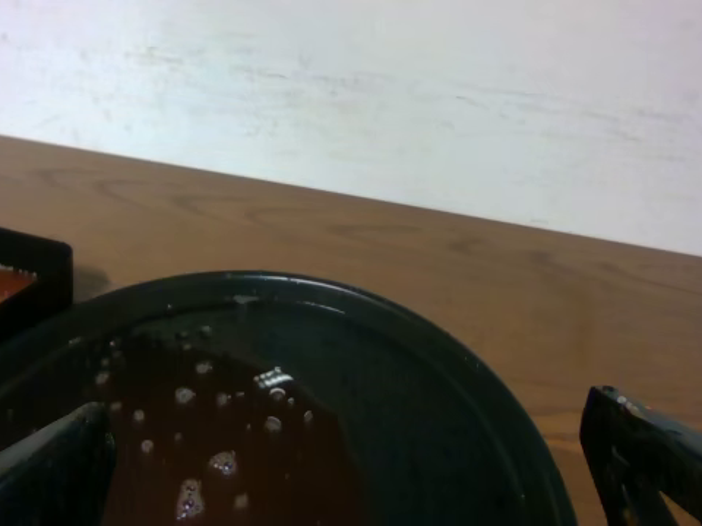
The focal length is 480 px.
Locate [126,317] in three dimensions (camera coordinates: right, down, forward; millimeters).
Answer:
(-168, 41, 347)

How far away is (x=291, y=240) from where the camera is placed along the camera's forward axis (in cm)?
50.4

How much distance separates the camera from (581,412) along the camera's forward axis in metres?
0.340

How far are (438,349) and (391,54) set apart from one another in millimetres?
344

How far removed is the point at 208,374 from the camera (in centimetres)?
31.6

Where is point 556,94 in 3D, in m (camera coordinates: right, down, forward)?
(0.226, -0.186, 0.528)

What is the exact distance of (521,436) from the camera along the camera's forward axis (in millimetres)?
291

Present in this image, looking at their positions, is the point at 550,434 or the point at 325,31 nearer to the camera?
the point at 550,434

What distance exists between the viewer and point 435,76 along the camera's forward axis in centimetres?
53.4

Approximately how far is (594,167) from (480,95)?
0.157m

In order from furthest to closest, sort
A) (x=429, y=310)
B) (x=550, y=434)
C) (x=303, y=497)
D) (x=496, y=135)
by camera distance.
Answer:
(x=496, y=135) → (x=429, y=310) → (x=550, y=434) → (x=303, y=497)

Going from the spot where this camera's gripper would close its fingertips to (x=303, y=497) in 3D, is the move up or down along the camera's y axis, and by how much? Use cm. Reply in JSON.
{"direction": "down", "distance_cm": 9.0}

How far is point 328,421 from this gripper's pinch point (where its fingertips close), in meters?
0.212

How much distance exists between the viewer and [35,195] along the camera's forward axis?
1.714 feet

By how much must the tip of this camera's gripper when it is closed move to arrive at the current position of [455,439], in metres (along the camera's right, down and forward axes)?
(0.068, 0.074, 0.198)

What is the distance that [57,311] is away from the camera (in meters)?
0.344

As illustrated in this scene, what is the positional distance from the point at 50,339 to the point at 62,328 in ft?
0.037

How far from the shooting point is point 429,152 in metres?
0.580

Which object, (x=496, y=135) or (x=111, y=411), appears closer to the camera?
(x=111, y=411)

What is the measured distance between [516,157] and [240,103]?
34.0cm

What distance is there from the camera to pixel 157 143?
2.060 feet

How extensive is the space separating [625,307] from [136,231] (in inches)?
19.41

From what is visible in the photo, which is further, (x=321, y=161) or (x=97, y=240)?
(x=321, y=161)

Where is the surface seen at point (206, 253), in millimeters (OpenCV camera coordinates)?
(-142, -9, 461)

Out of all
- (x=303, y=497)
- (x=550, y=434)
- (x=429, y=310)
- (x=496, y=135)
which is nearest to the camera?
(x=303, y=497)

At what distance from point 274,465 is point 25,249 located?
28.2 centimetres

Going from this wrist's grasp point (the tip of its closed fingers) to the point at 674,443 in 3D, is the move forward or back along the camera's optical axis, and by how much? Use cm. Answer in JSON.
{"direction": "back", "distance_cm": 2.3}
